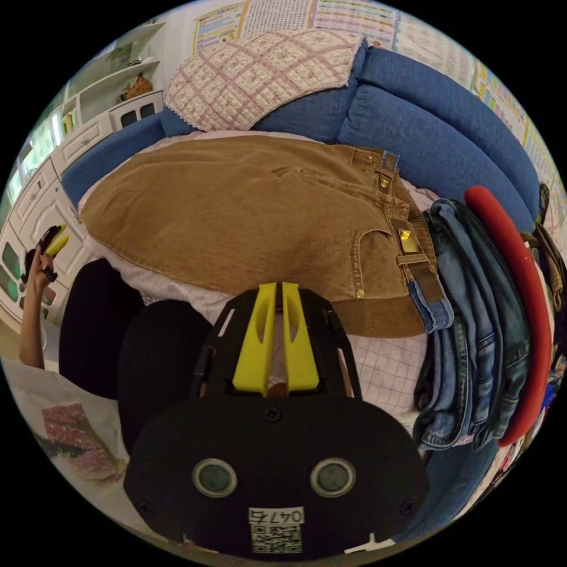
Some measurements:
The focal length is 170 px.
Prompt: point (279, 209) further from lens than point (251, 142)
Reply YES or NO.
Response: NO

Prompt: In this picture, how far from the camera is point (200, 298)? In cm, please. Leave out the unit.
Response: 38.0

Prompt: Please verify whether the lens is less than 22 centimetres from point (429, 275). Reply YES or NO.
Response: NO

Prompt: How far would I have to move to get from point (279, 209) to point (352, 189) in a straight line? In cm, please. Leave out the unit.
Response: 33.2

Prompt: What's the z-distance of point (352, 189) from the camera? In cm, please. Leave out the unit.
Response: 56.2

Prompt: Camera-to-point (397, 224) range? In cm, please. Leave out the unit.
Response: 51.1

